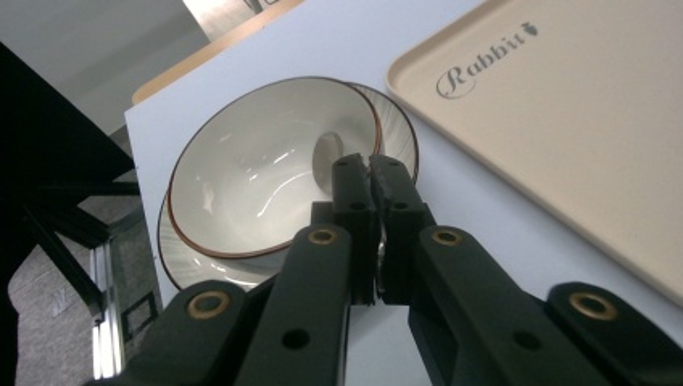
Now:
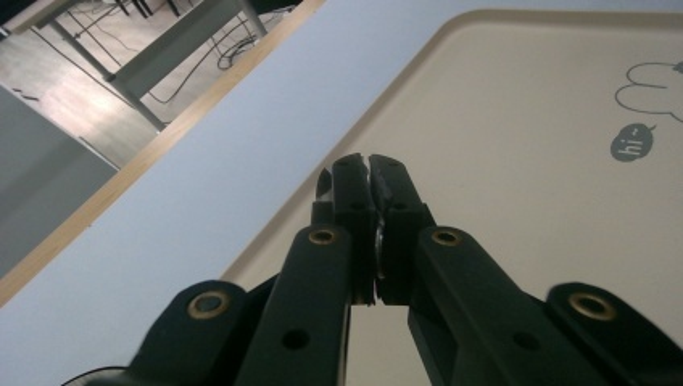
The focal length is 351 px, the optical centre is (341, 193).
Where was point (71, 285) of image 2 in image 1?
[250, 61]
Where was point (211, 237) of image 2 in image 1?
[390, 35]
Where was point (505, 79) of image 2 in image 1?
out of view
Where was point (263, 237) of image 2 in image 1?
[450, 30]
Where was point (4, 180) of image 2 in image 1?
[129, 35]
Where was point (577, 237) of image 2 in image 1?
out of view
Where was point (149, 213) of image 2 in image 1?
[323, 19]
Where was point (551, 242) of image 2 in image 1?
out of view
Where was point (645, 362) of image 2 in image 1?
on the gripper
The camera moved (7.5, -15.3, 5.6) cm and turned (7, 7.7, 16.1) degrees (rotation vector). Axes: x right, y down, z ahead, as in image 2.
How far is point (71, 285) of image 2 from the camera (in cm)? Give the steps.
In image 1: (250, 61)
Lens distortion: small
Without the rotation = (250, 61) rotated by (-7, -7.7, -16.1) degrees = (174, 139)
Parallax in y = 139 - 285 = -146 px
Pixels from centre = 139 - 193 = -54 px
Depth = (focal length × move down - pixels from centre × move ahead) / parallax = (351 × (-15.3) - (-54) × 5.6) / (-146) = (-5370.3 - (-302.4)) / (-146) = -5067.9 / (-146) = 34.7 cm
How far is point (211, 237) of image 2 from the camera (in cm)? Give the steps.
In image 1: (390, 35)
Lens distortion: small
Without the rotation = (390, 35) rotated by (-7, -7.7, -16.1) degrees = (304, 83)
Parallax in y = 83 - 237 = -154 px
Pixels from centre = 83 - 193 = -110 px
Depth = (focal length × move down - pixels from centre × move ahead) / parallax = (351 × (-15.3) - (-110) × 5.6) / (-154) = (-5370.3 - (-616)) / (-154) = -4754.3 / (-154) = 30.9 cm
